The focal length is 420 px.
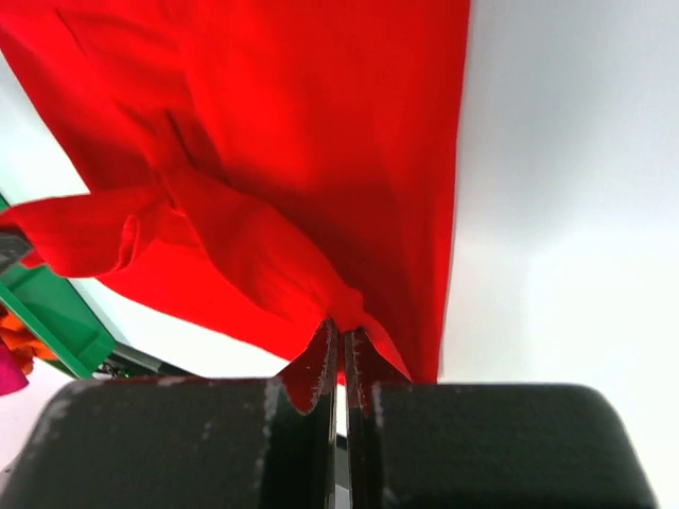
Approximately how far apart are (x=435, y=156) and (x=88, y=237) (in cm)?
19.5

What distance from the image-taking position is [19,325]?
44.6cm

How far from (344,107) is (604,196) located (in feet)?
0.342

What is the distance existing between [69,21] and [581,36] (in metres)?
0.210

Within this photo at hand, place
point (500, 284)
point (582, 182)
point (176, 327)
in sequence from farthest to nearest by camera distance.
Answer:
1. point (176, 327)
2. point (500, 284)
3. point (582, 182)

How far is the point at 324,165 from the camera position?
0.190m

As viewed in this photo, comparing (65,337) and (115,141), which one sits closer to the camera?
(115,141)

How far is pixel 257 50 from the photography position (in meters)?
0.161

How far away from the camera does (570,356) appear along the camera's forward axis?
0.226 meters

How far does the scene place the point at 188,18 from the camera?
6.40 inches

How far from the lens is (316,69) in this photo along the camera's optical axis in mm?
160

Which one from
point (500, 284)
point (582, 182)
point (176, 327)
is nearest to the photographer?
point (582, 182)

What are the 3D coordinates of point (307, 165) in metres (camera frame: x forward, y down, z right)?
(0.193, -0.044, -0.017)

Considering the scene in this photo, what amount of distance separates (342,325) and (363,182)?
6.9 cm

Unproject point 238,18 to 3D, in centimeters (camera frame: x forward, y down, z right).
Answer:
(15.4, -9.0, -3.9)

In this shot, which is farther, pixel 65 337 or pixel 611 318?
pixel 65 337

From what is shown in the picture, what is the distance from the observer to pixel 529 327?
223mm

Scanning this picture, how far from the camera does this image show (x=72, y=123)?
0.247 meters

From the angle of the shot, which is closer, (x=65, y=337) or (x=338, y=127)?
(x=338, y=127)

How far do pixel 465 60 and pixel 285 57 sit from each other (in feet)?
0.220

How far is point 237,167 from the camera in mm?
204

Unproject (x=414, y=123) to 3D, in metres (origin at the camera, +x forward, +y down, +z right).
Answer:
(0.162, -0.054, 0.027)

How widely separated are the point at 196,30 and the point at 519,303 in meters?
0.193
